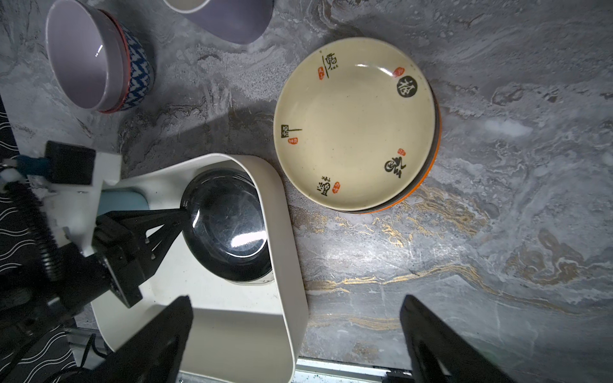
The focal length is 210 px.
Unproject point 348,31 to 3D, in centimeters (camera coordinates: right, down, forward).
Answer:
(5.5, -15.1, 22.4)

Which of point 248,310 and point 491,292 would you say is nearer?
point 491,292

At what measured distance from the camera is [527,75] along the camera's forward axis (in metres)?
0.18

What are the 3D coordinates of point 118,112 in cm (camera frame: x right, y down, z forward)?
(-30.5, -11.9, 36.9)

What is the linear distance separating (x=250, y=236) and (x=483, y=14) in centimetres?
31.4

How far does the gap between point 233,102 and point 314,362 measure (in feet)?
1.17

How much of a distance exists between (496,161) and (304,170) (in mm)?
180

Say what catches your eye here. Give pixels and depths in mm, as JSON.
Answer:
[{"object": "cream-white plastic bin", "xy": [232, 331], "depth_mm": 326}, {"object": "pale yellow plate", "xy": [354, 126], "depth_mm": 224}, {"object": "orange plate", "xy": [431, 169], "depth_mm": 216}]

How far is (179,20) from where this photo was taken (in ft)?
0.97

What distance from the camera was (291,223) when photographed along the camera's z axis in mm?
282

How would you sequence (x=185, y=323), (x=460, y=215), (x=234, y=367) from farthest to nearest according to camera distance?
(x=234, y=367)
(x=460, y=215)
(x=185, y=323)

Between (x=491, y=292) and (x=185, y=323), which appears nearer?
(x=185, y=323)

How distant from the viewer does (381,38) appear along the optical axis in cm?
21.4

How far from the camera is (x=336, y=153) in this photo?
23.5 centimetres

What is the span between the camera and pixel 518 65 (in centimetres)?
18.0

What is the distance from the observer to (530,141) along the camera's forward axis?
185 mm

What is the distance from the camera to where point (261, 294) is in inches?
12.43

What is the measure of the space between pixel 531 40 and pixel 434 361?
24.2 centimetres
